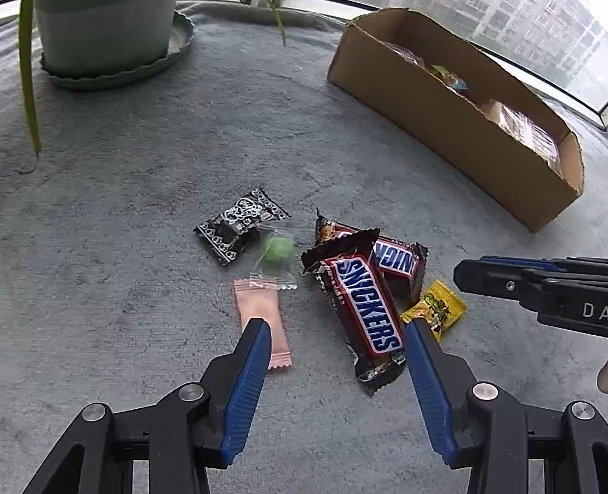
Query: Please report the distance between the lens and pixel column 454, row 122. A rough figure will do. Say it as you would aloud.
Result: Twenty-four centimetres
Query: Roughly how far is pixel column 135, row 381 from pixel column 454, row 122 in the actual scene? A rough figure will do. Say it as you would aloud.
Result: Twenty-eight centimetres
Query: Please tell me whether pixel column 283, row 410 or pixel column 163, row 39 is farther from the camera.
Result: Pixel column 163, row 39
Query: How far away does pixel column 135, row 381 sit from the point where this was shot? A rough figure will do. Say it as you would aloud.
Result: Fourteen centimetres
